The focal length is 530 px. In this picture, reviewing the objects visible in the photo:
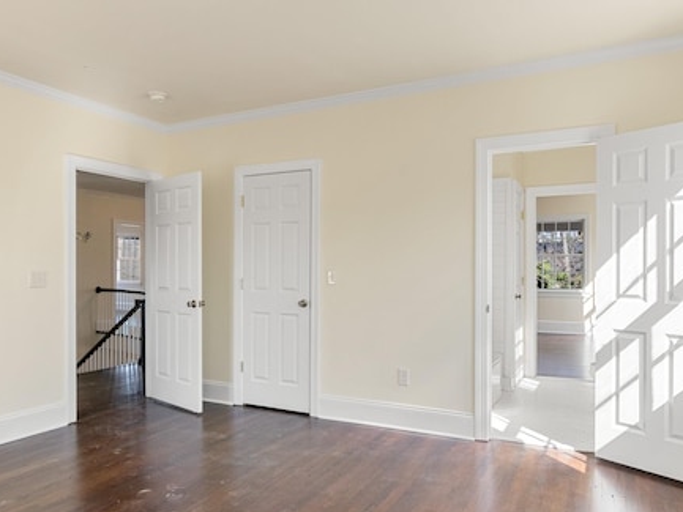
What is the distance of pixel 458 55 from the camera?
3483mm

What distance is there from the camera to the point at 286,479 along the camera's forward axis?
3.05 meters

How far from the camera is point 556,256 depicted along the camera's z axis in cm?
999

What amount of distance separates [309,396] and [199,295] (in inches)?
50.1

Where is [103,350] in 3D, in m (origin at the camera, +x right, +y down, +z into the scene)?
(-3.24, 1.29, 7.21)

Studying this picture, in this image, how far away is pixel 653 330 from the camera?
3.06m

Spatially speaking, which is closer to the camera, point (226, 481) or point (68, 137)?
point (226, 481)

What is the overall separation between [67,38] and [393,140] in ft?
7.44

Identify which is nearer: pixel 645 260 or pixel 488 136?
pixel 645 260

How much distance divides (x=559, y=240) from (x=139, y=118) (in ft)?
25.7

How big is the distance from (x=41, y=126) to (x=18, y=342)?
1.63 meters

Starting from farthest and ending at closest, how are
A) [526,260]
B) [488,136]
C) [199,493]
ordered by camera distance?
[526,260], [488,136], [199,493]

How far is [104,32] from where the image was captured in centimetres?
316

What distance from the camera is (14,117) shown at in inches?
153

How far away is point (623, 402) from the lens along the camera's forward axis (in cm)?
316

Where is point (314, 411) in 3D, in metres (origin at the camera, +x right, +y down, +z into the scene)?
(-0.22, 1.30, 4.36)

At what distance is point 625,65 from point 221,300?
367cm

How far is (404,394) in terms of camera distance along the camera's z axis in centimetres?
404

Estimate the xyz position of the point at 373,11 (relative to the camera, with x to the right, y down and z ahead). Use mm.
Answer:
(172, -1316, 2903)

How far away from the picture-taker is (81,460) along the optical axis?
3.38 meters

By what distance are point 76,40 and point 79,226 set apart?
4.81 metres

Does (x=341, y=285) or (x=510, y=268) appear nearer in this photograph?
(x=341, y=285)

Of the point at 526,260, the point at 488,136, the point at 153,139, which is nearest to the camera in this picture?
the point at 488,136
